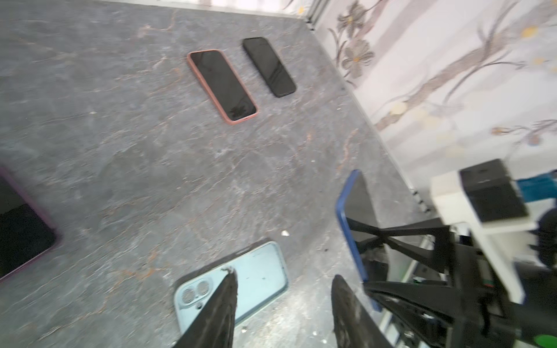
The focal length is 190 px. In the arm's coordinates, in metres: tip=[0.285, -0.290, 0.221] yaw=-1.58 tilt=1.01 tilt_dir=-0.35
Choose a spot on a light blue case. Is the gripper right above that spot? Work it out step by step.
Light blue case: at (260, 267)
Going straight down, the gripper lands at: (209, 278)
Offset right in the picture ≈ 0.072 m
Offset up in the picture ≈ 0.012 m
Picture right, in the arm's axes = (cos(yaw), sin(yaw)) = (cos(-1.58), sin(-1.58)) = (-0.009, -1.000)
Picture up, in the arm's axes = (-sin(yaw), cos(yaw)) = (1.000, -0.009)
Move = offset right × picture right + offset up × picture up = 0.072 × (-0.009, -1.000) + 0.012 × (1.000, -0.009) = (0.011, -0.072) m
New position = tip + move = (0.285, -0.290) + (0.011, -0.072) = (0.296, -0.362) m
Distance to move = √(0.011² + (-0.072)²) = 0.073 m
Lined up (within 0.02 m)? 0.073 ≥ 0.02, so no
